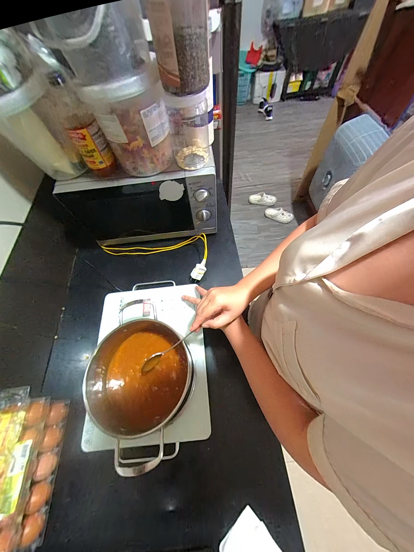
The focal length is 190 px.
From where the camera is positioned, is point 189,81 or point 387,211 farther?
point 189,81

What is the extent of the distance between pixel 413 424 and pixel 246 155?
8.157 feet

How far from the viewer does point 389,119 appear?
2.992 ft

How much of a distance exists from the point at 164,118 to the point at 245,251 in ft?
4.25

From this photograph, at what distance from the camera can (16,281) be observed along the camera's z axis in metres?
0.54

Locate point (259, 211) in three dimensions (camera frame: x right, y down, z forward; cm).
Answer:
(49.2, -61.0, 177.5)

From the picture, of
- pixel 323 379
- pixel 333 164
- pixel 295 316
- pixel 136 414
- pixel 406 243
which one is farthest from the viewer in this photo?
pixel 333 164

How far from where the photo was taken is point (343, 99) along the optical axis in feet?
3.43

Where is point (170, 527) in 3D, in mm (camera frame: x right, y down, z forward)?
(-73, 506, 380)

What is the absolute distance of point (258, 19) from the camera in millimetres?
1645

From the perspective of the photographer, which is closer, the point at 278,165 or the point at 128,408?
the point at 128,408

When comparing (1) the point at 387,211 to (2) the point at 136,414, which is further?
(2) the point at 136,414

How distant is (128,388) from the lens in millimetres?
423

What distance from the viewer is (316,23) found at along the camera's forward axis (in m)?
1.66

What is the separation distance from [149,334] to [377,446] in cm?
43.8

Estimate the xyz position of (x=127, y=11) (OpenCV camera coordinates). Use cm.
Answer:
(-12.3, -40.6, 28.9)

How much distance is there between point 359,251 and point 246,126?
272.2 cm

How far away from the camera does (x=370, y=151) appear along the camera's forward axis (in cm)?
92.4

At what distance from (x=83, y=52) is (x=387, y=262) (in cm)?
52.6

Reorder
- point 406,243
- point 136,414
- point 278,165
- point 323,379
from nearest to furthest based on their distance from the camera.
point 406,243, point 323,379, point 136,414, point 278,165

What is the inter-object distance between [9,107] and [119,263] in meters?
0.43

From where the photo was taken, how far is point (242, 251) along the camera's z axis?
162.5 cm

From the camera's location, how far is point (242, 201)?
1851 mm
